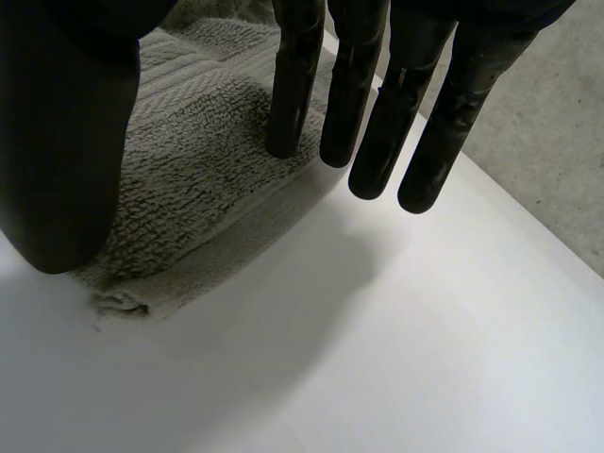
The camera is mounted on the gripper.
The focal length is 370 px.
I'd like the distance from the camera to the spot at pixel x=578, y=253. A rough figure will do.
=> 20 inches
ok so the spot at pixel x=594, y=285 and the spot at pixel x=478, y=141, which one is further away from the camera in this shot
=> the spot at pixel x=478, y=141
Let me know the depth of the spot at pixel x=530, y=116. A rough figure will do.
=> 20 inches
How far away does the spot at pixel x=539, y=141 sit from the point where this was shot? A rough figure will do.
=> 20 inches
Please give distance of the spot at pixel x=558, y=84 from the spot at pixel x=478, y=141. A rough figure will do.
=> 4 inches
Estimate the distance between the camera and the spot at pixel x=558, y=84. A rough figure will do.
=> 19 inches
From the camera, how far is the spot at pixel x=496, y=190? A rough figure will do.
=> 20 inches
